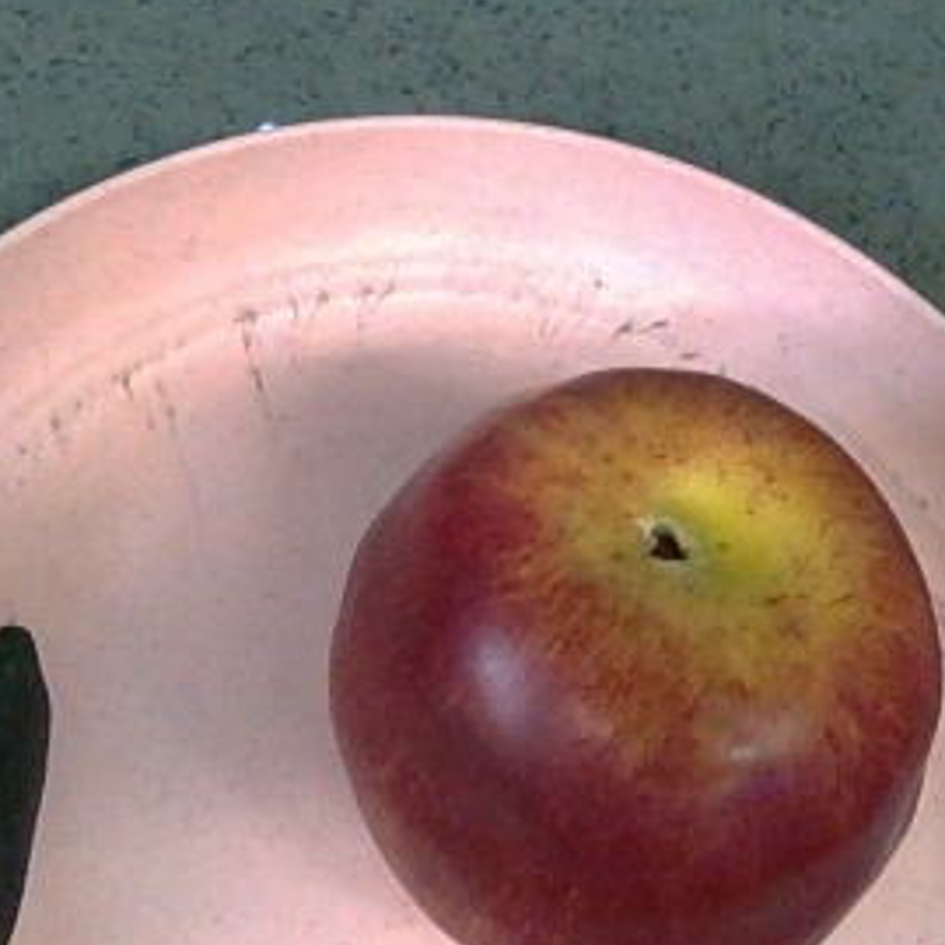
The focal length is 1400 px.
Prompt: Dragging the apple to the right in the image: toward the centre or away from the centre?
Options: away from the centre | toward the centre
Response: away from the centre

Prompt: Stitching this image onto the right end of a panorama, would the apple sit nearer the stitch line than the far edge?
Options: yes | no
Response: no

